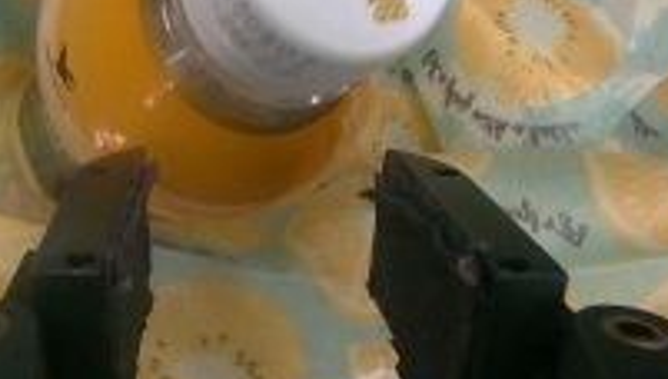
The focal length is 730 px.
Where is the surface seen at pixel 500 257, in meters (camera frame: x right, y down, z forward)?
(0.017, 0.007, 0.082)

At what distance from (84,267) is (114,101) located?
0.033m

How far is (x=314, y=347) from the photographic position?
0.586 ft

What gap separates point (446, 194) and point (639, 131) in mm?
164

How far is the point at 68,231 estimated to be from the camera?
0.247 feet

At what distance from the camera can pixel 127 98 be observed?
9.8cm

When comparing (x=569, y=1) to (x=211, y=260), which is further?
(x=569, y=1)

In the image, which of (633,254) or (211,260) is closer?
(211,260)

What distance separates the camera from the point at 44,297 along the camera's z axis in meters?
0.068

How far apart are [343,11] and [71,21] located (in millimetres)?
48

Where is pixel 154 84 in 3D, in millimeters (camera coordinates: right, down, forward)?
(-26, -15, 103)

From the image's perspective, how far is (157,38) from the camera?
0.099 metres

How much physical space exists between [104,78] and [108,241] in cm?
4.0

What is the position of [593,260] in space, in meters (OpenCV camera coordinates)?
(0.065, 0.018, 0.202)

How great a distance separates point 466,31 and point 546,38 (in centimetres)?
2.2

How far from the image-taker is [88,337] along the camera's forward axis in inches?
2.76

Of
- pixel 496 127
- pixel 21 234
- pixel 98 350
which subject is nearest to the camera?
pixel 98 350

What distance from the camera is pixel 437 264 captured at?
0.290 feet

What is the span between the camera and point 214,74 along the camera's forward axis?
9.4 centimetres

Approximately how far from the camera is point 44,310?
0.225 feet

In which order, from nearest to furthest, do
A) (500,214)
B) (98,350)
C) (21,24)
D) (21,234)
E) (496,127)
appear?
(98,350) → (500,214) → (21,234) → (21,24) → (496,127)

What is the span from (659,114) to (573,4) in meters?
0.041

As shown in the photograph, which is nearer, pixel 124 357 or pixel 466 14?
pixel 124 357
